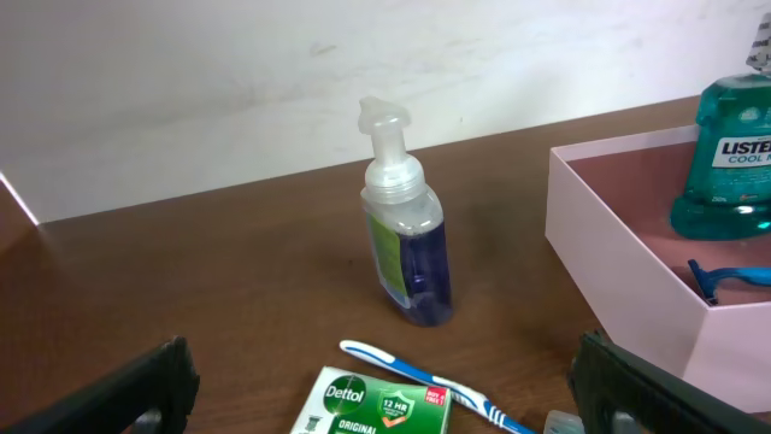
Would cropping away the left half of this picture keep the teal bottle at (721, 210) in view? yes
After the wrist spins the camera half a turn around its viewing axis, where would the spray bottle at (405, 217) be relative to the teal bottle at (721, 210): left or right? right
